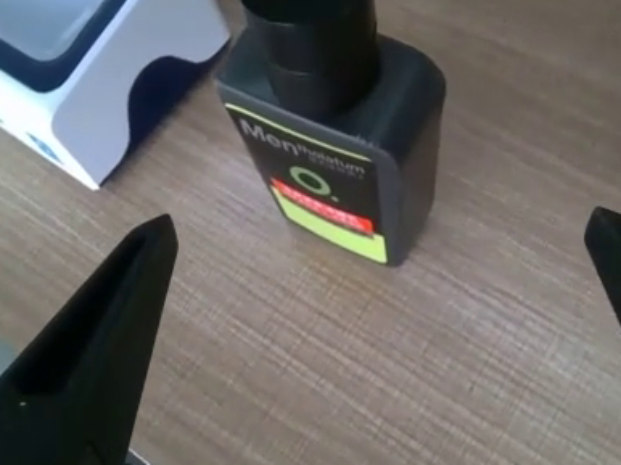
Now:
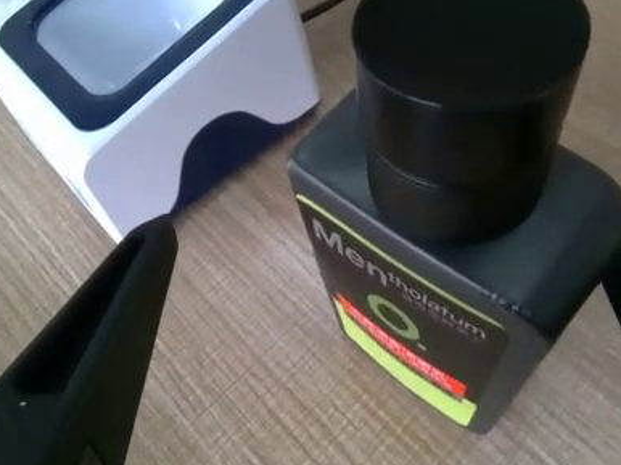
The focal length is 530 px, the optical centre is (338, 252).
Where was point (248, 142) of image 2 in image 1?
[178, 82]
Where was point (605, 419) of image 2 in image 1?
[485, 239]
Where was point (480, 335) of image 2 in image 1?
[361, 172]
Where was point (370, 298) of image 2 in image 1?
[292, 170]
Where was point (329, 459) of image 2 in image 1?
[292, 310]
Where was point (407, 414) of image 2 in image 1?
[343, 265]
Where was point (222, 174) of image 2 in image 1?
[162, 113]
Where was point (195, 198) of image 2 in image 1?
[144, 137]
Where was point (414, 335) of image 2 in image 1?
[326, 190]
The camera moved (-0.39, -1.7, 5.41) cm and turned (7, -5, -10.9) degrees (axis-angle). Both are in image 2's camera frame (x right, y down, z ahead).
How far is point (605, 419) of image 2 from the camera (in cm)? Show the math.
In image 1: (485, 239)
Lens distortion: small
Without the rotation = (485, 239) rotated by (-7, 5, 10.9) degrees = (531, 338)
Disparity in y = 338 - 419 = -81 px
Pixels from centre = 338 - 252 = 86 px
Depth = (focal length * move down - pixels from centre * move ahead) / disparity = (530 * (-1.7) - 86 * 5.41) / (-81) = (-901 - 465.26) / (-81) = -1366.26 / (-81) = 16.9 cm
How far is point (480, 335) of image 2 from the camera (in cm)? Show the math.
In image 1: (361, 172)
Lens distortion: small
Without the rotation = (361, 172) rotated by (-7, 5, 10.9) degrees = (416, 247)
Disparity in y = 247 - 335 = -88 px
Pixels from centre = 247 - 252 = -5 px
Depth = (focal length * move down - pixels from centre * move ahead) / disparity = (530 * (-1.7) - (-5) * 5.41) / (-88) = (-901 - (-27.05)) / (-88) = -873.95 / (-88) = 9.9 cm
